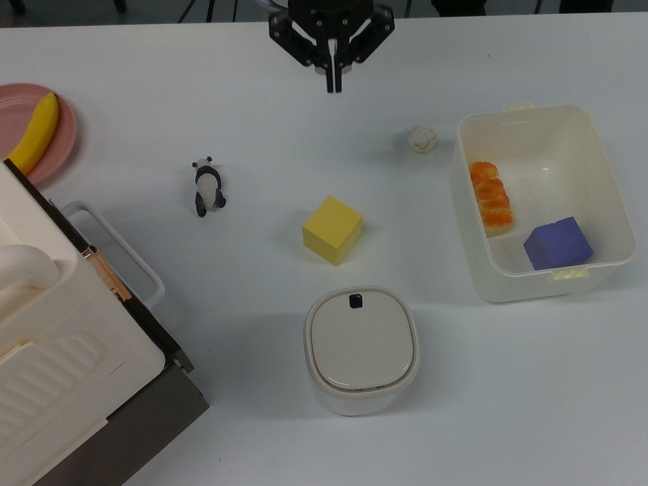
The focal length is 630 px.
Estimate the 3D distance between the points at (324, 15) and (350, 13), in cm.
2.6
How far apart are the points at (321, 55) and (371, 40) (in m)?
0.05
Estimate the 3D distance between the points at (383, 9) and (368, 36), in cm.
3.0
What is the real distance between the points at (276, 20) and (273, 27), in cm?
0.9
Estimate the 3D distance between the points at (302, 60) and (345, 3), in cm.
10.0
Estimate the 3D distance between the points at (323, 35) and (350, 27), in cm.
2.9
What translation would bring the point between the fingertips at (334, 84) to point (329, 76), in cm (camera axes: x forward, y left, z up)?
-2.7, 0.5, 0.2
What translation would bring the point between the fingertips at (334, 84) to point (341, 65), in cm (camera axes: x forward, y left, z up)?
-4.1, -0.8, 0.9
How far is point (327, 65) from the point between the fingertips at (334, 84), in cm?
4.4
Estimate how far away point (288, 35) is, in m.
0.63
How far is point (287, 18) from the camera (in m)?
0.62
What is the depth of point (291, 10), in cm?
60.7
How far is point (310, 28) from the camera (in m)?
0.63
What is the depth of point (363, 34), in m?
0.66
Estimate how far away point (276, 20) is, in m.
0.63
